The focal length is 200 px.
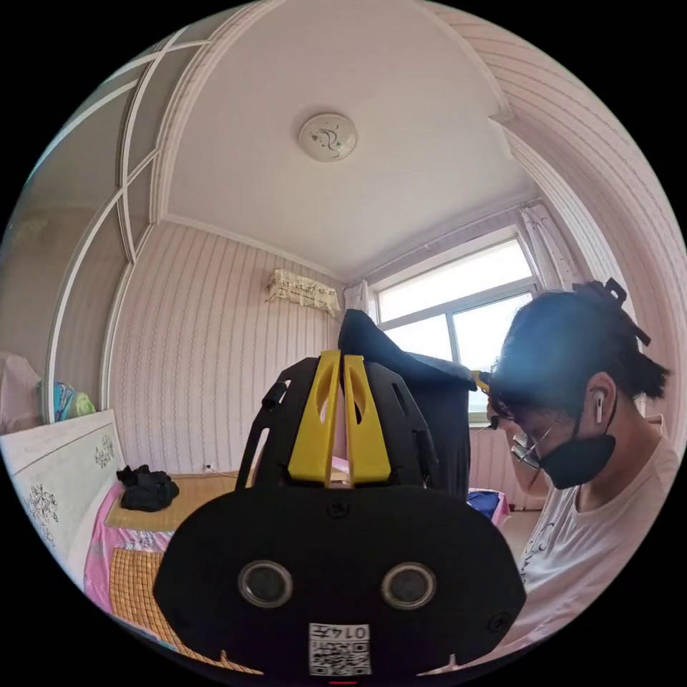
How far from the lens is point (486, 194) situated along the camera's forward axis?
160.1 cm

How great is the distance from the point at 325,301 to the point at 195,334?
6.242 feet

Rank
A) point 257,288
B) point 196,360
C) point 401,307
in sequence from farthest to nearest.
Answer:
point 401,307
point 257,288
point 196,360

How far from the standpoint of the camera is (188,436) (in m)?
1.512

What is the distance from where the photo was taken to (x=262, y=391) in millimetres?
2193

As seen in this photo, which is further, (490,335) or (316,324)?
(316,324)

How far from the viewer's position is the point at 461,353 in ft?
7.761

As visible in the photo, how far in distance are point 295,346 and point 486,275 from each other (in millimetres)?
2760

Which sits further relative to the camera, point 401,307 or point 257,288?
point 401,307

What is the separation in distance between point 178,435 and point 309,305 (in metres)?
2.346

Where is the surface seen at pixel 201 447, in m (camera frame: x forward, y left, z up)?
(1.568, 1.460, -0.968)

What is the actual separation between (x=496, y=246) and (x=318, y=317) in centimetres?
277.2

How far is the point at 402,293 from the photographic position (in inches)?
125.61

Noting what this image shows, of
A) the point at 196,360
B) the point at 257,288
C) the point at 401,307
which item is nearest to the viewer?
the point at 196,360

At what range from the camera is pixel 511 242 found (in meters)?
1.883

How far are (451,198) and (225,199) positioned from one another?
8.716ft

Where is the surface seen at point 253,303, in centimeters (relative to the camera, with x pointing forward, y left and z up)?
(236.4, 118.9, 60.5)

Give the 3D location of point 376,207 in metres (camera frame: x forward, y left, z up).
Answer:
(2.056, -0.346, 1.724)

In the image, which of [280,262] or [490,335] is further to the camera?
[280,262]

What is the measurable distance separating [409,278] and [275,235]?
84.98 inches

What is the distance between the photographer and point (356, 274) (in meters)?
3.468

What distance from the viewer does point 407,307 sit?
3.083 metres

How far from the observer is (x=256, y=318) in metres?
2.350
